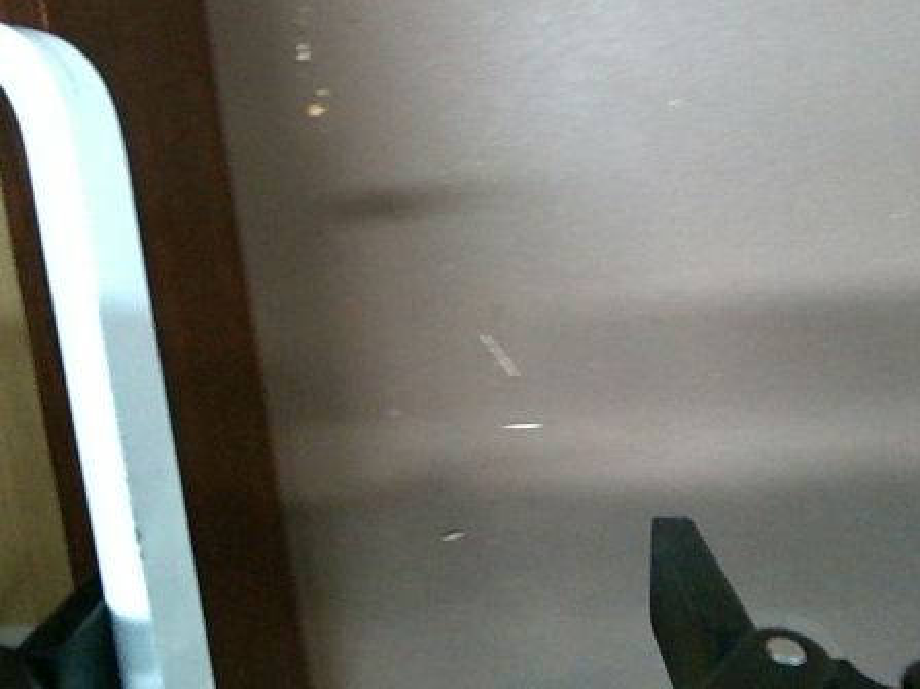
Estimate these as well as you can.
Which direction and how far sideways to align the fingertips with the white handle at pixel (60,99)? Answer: That's 5.0 centimeters left.
